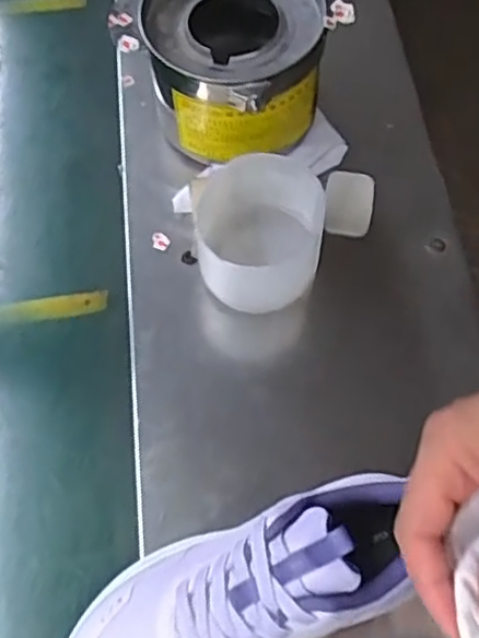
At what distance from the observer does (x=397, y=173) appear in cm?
60.4

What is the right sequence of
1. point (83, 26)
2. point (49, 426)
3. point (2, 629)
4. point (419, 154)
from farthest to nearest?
point (83, 26)
point (419, 154)
point (49, 426)
point (2, 629)

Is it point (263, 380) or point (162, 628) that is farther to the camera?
point (263, 380)

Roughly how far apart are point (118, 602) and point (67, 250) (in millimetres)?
292

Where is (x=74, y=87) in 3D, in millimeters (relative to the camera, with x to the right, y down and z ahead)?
(-154, -217, 675)

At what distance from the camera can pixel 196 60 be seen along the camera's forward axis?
0.535 metres

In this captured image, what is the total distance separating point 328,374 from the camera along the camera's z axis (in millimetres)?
542

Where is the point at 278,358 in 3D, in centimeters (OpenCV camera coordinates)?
(2.9, 2.9, 55.2)

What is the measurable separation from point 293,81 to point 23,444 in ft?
1.096

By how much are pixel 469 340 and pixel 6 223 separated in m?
0.396

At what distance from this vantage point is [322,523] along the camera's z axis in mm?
388

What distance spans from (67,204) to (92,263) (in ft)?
0.215

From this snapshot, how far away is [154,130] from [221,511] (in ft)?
1.066

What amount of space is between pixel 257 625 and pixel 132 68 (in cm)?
48.0

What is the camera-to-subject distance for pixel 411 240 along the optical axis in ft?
1.922

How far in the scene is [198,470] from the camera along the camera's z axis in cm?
51.1

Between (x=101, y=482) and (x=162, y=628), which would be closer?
(x=162, y=628)

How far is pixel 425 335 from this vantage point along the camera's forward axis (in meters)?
0.554

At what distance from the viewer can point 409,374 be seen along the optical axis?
0.541 metres

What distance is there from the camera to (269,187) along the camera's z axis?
1.767 feet

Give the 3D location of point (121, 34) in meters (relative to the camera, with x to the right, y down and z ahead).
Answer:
(-0.087, -0.211, 0.529)

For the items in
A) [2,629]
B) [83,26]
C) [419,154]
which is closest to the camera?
[2,629]

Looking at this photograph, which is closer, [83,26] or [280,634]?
[280,634]
